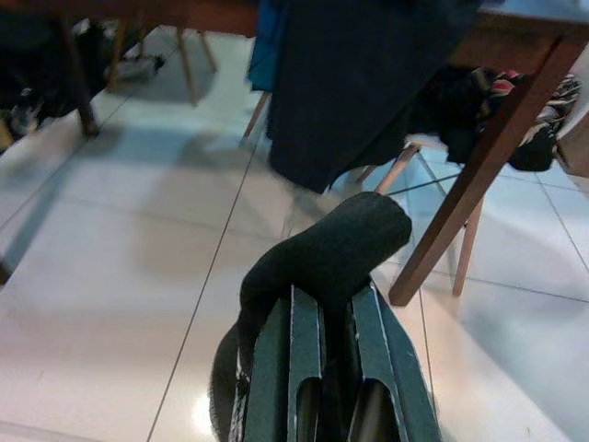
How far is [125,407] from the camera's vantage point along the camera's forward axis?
72.3cm

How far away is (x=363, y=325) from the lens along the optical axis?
77 mm

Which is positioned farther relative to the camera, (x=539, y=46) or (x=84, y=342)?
(x=84, y=342)

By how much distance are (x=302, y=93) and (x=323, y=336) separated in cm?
44.7

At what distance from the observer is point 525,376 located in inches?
35.91

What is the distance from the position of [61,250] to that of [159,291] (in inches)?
11.04

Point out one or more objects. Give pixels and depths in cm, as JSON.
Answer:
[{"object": "cloth", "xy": [324, 247], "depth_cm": 9.0}]

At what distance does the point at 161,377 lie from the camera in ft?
2.54

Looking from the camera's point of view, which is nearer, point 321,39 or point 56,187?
point 321,39

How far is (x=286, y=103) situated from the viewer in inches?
19.52

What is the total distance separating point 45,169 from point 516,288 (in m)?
1.46

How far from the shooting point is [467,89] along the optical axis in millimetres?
839

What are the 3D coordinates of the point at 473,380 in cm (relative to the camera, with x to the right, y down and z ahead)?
(41.3, 38.0, 88.3)

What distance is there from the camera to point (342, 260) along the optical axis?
0.09m

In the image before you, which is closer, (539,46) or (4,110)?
(539,46)

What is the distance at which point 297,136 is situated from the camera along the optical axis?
50.8 centimetres

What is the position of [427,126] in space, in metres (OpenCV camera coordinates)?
(0.278, -0.201, 0.810)

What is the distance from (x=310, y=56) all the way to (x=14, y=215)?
95.5cm
